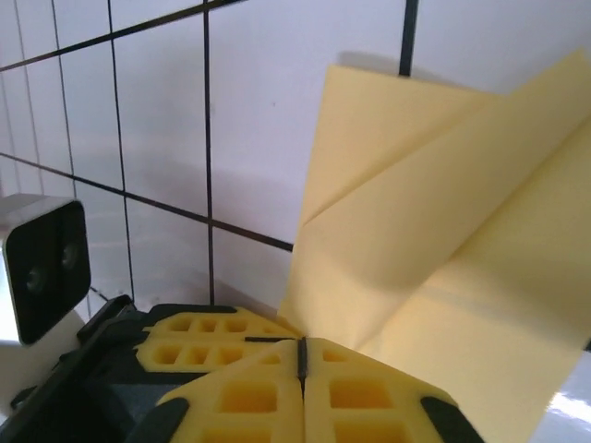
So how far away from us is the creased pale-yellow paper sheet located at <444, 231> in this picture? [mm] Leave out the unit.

109

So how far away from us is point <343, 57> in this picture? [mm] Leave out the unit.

121

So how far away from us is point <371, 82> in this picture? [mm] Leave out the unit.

116

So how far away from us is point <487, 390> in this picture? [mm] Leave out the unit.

108

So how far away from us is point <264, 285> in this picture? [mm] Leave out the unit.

169

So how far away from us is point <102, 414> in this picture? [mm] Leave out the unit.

130

